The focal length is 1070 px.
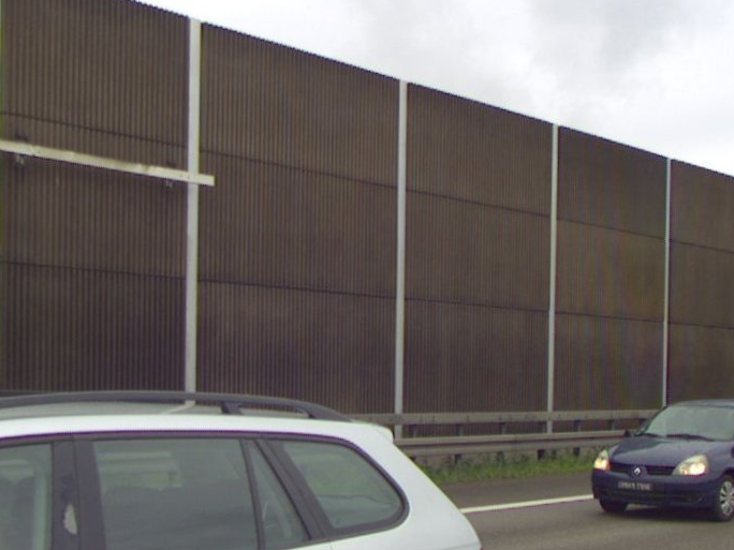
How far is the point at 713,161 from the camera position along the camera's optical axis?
29307 millimetres

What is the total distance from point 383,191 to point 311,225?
1.97m

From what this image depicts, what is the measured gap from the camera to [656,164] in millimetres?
27309

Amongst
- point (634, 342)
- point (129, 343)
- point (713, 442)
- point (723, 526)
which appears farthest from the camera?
point (634, 342)

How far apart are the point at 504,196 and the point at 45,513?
19589mm

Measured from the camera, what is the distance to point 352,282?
63.6ft

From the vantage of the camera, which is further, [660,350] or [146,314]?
[660,350]

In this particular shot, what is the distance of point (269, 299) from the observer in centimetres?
1794

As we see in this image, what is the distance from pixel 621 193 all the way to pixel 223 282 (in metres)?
12.2

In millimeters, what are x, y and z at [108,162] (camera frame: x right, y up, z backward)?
(-3750, 1567, -15338)

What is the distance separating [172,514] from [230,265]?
1276 cm

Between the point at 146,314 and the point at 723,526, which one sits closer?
the point at 723,526

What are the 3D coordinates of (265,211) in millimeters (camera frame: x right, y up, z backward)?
(-1734, 1018, -17991)

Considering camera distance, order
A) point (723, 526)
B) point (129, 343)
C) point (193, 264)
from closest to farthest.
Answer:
point (723, 526), point (129, 343), point (193, 264)

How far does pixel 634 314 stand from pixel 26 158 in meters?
16.1

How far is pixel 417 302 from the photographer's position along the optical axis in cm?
2067

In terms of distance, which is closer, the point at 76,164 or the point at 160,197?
the point at 76,164

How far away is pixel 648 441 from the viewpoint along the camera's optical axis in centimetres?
1358

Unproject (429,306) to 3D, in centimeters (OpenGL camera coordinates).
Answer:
(118, -59, -2091)

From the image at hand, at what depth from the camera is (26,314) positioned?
47.8 feet

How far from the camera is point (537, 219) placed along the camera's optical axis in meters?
23.5

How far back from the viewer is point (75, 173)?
15361mm

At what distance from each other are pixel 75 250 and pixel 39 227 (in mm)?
664
